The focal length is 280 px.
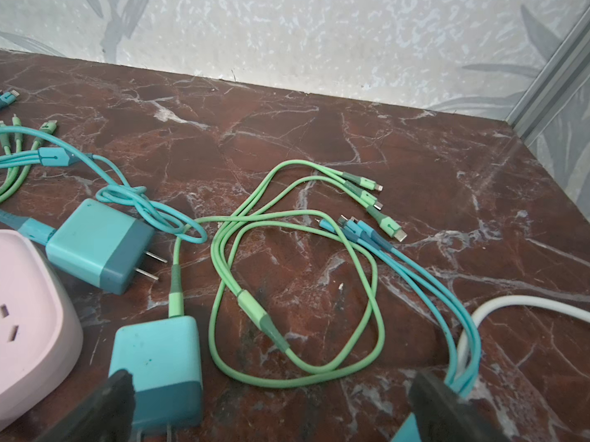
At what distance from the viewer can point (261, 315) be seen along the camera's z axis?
16.1 cm

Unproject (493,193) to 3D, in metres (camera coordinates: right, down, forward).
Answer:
(0.200, -0.026, 0.305)

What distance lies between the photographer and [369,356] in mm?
170

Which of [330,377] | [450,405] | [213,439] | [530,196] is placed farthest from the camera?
[530,196]

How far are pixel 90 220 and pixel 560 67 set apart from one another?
0.543 metres

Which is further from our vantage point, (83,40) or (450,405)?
(83,40)

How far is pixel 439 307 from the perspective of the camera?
205mm

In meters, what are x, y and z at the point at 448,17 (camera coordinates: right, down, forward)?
(0.189, -0.238, 0.370)

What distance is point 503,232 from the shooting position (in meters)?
0.268

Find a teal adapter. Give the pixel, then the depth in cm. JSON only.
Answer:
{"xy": [157, 359], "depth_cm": 12.7}

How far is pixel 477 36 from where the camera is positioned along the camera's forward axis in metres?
0.385

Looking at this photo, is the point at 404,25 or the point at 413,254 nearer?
the point at 413,254

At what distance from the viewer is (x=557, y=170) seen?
39.6 cm

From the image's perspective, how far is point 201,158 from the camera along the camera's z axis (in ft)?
0.873

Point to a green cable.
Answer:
[255, 313]

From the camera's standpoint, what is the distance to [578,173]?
374 millimetres

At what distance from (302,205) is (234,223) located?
6.4 centimetres

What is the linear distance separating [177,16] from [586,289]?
0.507 meters

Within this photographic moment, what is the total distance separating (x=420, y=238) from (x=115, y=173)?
270mm
